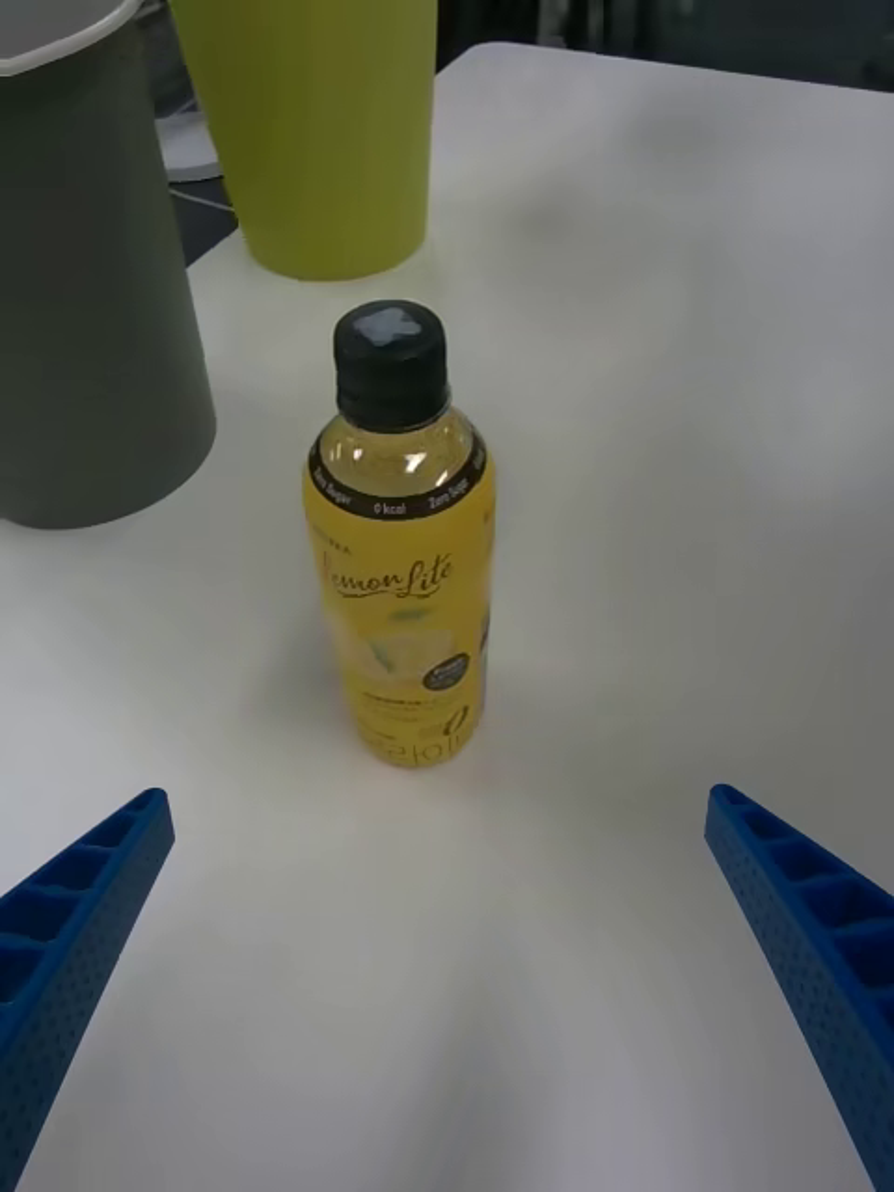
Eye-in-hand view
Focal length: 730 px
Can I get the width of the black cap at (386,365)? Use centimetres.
The black cap at (386,365): about 2.9 cm.
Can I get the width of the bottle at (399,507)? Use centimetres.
The bottle at (399,507): about 5.7 cm.
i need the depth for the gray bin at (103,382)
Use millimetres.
It's about 376 mm away.
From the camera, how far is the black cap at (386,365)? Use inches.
7.4 in or so.
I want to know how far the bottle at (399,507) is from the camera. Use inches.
Its depth is about 8.3 in.
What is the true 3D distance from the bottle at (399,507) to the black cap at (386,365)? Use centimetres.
They're about 4.1 cm apart.
